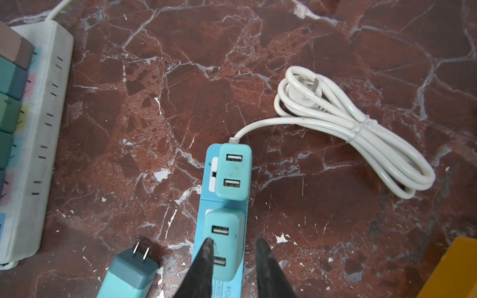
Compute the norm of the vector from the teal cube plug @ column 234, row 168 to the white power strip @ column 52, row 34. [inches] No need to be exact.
Best guess: 13 in.
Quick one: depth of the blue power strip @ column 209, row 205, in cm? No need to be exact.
I'd say 17 cm.
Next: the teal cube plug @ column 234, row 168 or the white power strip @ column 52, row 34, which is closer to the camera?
The teal cube plug, it seems.
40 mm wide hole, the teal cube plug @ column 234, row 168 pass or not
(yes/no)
Yes.
